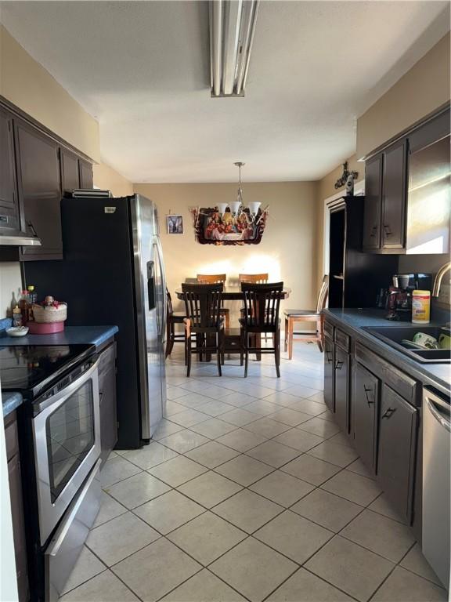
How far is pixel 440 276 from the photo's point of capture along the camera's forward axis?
2.16m

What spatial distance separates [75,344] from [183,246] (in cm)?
441

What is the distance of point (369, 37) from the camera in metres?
2.13

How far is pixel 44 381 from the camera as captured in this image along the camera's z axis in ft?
5.19

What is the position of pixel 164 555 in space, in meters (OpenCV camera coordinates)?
(-0.28, 1.15, 1.84)

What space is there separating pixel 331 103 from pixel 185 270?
384cm

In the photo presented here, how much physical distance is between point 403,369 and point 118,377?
1822mm

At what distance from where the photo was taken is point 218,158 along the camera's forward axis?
479 cm

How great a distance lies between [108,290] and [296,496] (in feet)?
5.65

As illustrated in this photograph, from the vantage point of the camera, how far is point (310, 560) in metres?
1.80

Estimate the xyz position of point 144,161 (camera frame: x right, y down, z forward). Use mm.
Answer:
(-981, -1682, 4918)

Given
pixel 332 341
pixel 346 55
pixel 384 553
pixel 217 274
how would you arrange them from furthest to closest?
1. pixel 217 274
2. pixel 332 341
3. pixel 346 55
4. pixel 384 553

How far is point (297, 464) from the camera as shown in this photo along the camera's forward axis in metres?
2.61

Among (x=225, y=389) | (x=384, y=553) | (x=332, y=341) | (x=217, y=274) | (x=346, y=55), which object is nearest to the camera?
(x=384, y=553)

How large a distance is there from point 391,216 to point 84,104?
7.80ft

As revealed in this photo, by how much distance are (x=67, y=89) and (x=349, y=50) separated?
6.00 feet

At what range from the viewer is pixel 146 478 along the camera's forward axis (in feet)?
8.12

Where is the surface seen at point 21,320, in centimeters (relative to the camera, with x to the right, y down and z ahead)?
(-128, 12, 254)

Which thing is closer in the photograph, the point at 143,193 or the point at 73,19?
the point at 73,19

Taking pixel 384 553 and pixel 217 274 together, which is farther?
pixel 217 274

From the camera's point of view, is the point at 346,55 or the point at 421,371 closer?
the point at 421,371

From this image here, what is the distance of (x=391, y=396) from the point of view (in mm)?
2010

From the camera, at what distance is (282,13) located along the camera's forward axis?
1.93 meters
